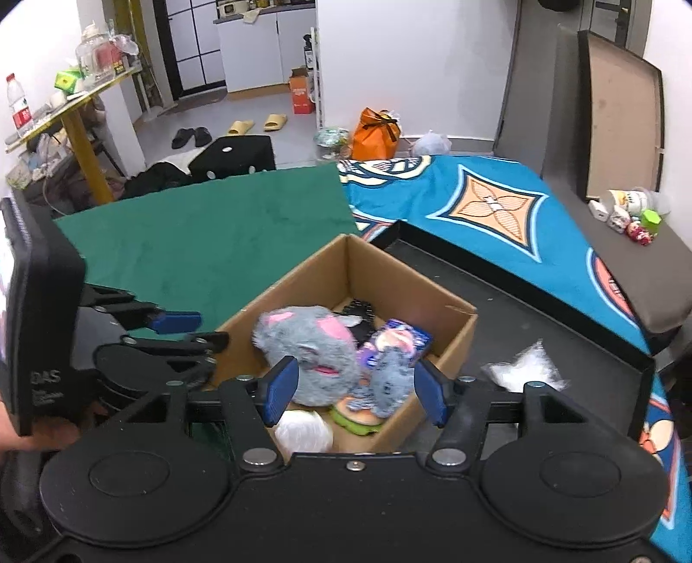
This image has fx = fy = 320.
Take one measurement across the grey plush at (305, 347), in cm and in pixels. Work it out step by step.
Physical size: about 8.7 cm
Opposite edges: (296, 306), (318, 407)
Apparent size = sqrt((318 - 296)^2 + (407 - 306)^2) = 103 px
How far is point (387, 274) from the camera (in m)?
0.298
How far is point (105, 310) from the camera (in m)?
0.157
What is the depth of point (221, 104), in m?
2.125
